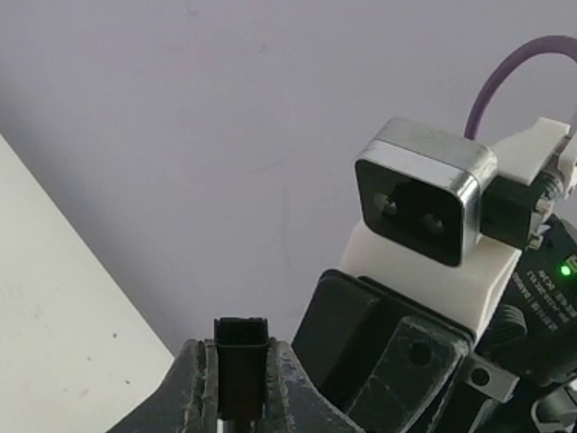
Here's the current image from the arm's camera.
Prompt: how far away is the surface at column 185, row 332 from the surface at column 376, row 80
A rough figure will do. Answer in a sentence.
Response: It comes to 40 centimeters.

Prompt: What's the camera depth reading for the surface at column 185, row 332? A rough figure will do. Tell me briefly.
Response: 79 centimeters from the camera.

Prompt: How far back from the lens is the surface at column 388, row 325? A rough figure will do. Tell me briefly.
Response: Roughly 21 centimeters.

